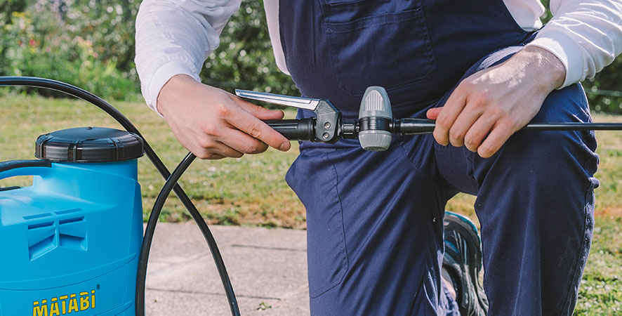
The distance from the camera to the shirt sleeve cuff at 562,53 comes out to 1.15m.
From the viewpoint of this photo, the black tank lid at 89,145 is 1.19m away.
The distance of the shirt sleeve cuff at 562,53 from the black tank lid at 89,145 is about 0.59m.
In the real scene, the point at 402,97 and the point at 389,27 are separated by 0.11m, point to point.
Measured from the camera, the point at 389,27 is 1.36m away.
In camera coordinates, the point at 615,12 has a depth of 1.19m.
